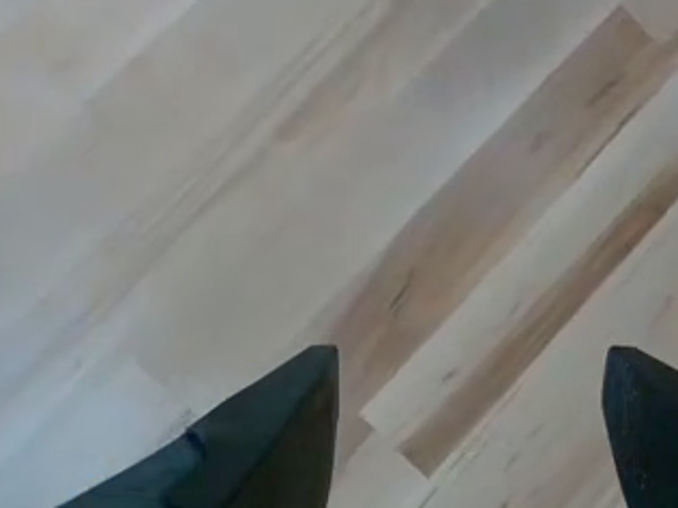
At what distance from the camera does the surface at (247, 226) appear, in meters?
0.313 meters
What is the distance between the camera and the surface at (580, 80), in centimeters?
32.5 centimeters
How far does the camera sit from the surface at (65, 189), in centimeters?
30.9 centimeters
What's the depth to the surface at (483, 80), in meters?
0.322 meters
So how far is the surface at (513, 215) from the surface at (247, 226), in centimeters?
12.2 centimeters
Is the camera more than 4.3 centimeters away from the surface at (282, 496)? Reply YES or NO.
YES
